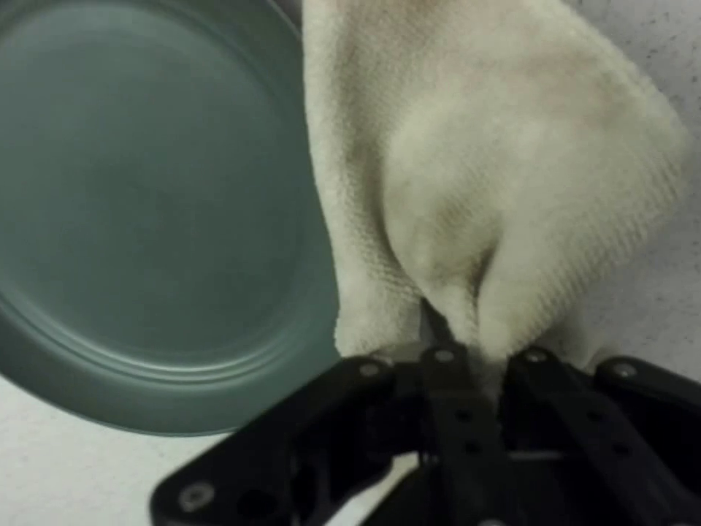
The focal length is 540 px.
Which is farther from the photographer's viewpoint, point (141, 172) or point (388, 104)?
point (141, 172)

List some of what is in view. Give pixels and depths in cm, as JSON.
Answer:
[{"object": "plate", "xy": [128, 176], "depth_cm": 26.5}, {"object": "cloth", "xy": [529, 131], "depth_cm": 14.2}]

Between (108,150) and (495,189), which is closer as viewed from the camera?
(495,189)

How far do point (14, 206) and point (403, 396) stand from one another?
25.6cm

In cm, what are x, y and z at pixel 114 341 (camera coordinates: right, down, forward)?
(-13.7, 4.6, 31.2)

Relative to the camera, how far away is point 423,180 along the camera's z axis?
15.6 cm

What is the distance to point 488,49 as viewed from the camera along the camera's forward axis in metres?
0.147

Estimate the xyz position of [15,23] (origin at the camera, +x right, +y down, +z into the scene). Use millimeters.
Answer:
(-149, -106, 241)

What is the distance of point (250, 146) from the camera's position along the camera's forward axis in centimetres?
24.7

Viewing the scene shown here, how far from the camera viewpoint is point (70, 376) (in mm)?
315

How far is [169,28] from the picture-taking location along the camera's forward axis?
23.1 cm

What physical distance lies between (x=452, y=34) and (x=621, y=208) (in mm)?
66

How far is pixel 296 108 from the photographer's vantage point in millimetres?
235

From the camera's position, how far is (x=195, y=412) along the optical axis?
310mm

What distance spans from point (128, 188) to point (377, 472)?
20.5 cm

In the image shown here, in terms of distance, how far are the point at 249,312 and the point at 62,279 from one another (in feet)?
0.353

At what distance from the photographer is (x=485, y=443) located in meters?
0.090

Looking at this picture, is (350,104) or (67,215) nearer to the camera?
(350,104)
